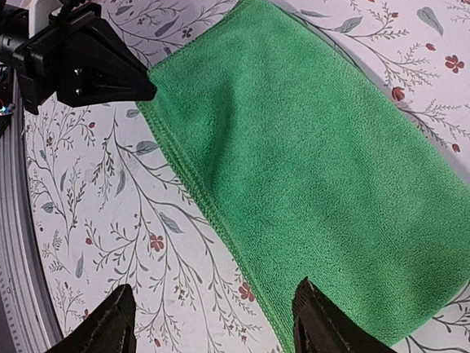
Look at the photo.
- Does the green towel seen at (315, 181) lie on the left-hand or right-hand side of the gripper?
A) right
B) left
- A
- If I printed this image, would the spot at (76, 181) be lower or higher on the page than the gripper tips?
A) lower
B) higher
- B
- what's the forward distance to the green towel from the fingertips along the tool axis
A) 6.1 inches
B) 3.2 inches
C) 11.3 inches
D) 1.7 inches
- B
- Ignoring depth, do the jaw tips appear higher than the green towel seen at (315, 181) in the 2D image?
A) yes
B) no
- B
